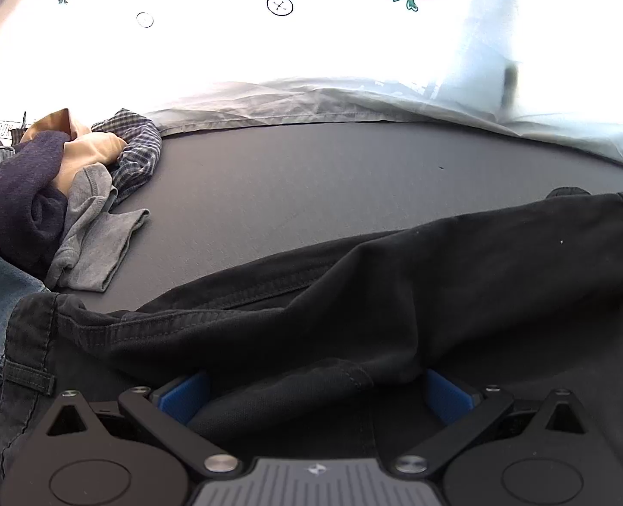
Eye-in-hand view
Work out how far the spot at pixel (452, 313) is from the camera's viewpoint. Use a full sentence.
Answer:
Looking through the camera, the spot at pixel (452, 313) is about 4.9 inches away.
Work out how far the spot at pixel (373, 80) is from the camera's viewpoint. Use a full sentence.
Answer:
Looking through the camera, the spot at pixel (373, 80) is about 12.2 inches away.
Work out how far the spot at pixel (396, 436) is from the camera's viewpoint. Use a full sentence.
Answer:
Looking through the camera, the spot at pixel (396, 436) is about 4.6 inches away.
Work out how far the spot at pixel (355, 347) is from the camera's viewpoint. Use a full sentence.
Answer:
Looking through the camera, the spot at pixel (355, 347) is about 4.9 inches away.
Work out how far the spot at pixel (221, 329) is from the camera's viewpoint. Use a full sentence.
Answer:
Looking through the camera, the spot at pixel (221, 329) is about 4.8 inches away.
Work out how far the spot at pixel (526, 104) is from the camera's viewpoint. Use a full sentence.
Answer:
Looking through the camera, the spot at pixel (526, 104) is about 9.9 inches away.
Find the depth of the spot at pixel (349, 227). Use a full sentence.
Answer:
The depth of the spot at pixel (349, 227) is 8.8 inches.
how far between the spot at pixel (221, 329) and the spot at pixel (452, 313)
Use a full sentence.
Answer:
A straight line from the spot at pixel (221, 329) to the spot at pixel (452, 313) would be 3.8 inches long.
